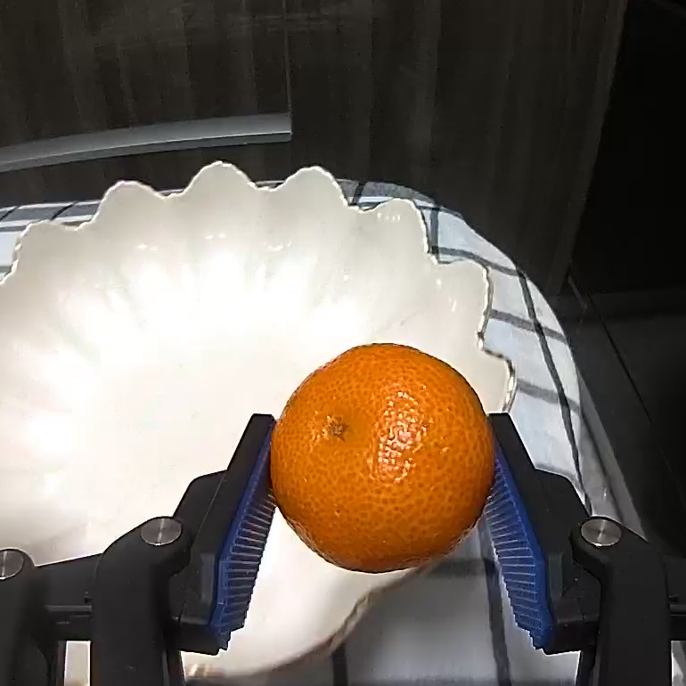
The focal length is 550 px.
In reality, the orange fruit at (383, 447) is 0.042 m wide.
Between the orange fruit at (383, 447) and the white scalloped bowl at (96, 379), the lens is nearest to the orange fruit.
